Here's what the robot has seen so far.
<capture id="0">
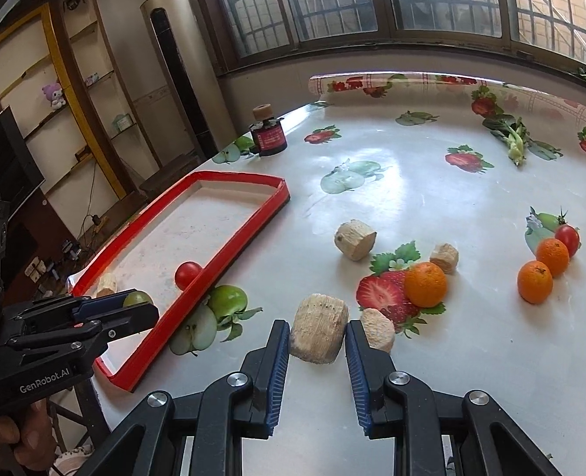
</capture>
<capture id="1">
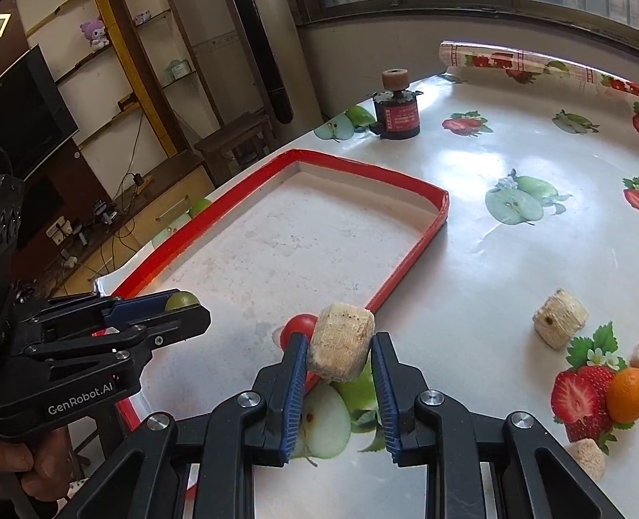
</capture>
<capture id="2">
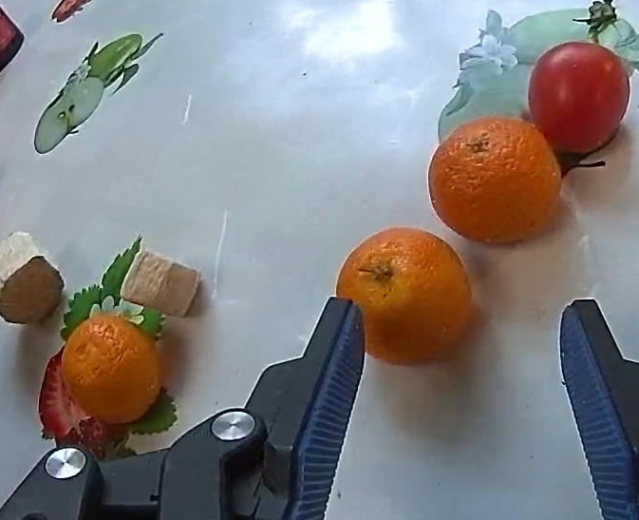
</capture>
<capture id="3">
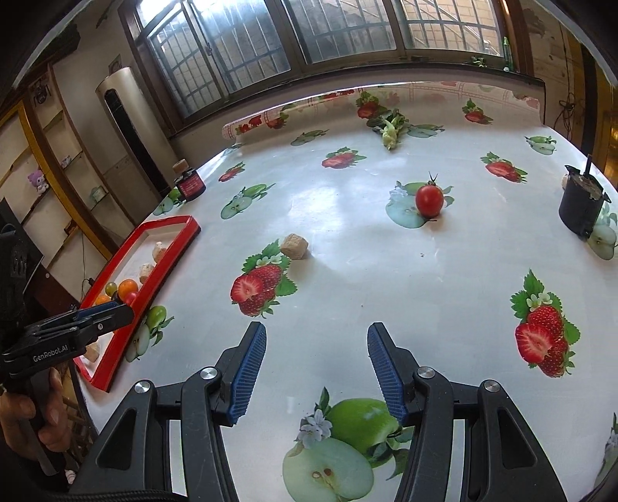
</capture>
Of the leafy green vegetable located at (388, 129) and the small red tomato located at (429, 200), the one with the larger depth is the leafy green vegetable.
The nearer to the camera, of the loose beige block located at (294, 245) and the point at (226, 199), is the loose beige block located at (294, 245).
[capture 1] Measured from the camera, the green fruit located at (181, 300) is 175 mm away.
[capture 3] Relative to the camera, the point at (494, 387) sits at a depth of 56 mm.
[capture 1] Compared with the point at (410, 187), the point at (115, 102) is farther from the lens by 1170 mm.
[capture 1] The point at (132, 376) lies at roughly 103 mm from the camera.
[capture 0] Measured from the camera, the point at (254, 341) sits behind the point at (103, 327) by 80 mm.
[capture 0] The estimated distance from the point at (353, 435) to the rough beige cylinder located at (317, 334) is 92 mm.
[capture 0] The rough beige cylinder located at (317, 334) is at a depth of 110 mm.
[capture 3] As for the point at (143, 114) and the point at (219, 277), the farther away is the point at (143, 114).
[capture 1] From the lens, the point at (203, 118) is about 1832 mm away.
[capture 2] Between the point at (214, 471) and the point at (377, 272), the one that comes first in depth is the point at (214, 471).
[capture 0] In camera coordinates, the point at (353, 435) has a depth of 135 mm.
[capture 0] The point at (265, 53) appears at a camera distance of 1667 mm.
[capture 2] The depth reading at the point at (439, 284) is 140 mm.
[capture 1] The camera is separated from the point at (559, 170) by 257 mm.
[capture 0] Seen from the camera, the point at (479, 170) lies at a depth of 296 mm.
